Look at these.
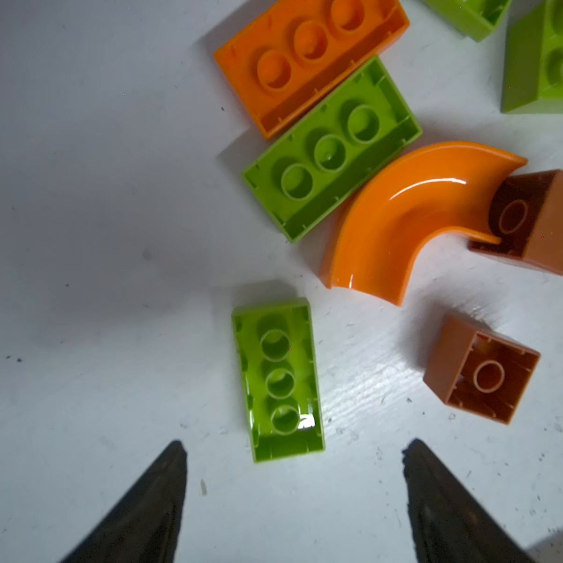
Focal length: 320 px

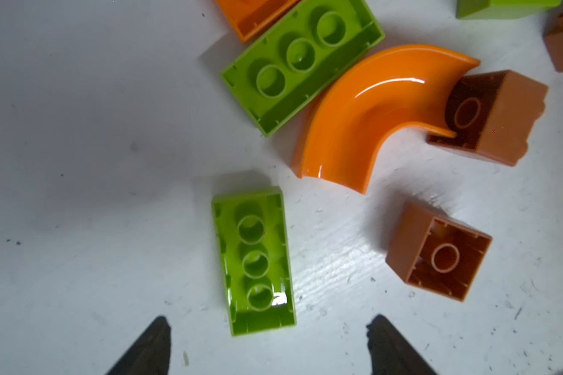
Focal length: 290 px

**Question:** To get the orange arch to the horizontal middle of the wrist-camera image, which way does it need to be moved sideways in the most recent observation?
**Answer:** left

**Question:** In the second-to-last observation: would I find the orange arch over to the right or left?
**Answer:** right

